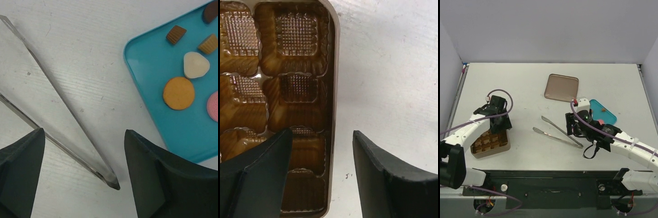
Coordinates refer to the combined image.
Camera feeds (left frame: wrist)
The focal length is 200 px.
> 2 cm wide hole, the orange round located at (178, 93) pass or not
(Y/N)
N.
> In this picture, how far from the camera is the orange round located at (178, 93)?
About 25.8 cm.
